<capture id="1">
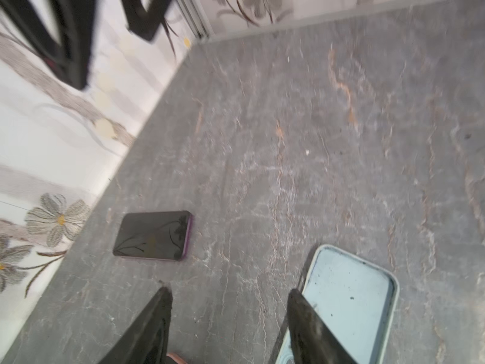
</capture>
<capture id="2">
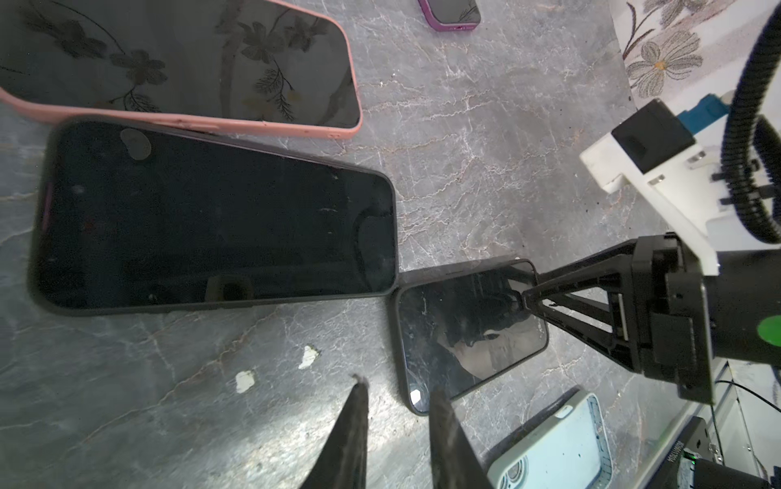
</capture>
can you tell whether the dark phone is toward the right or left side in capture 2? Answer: Left
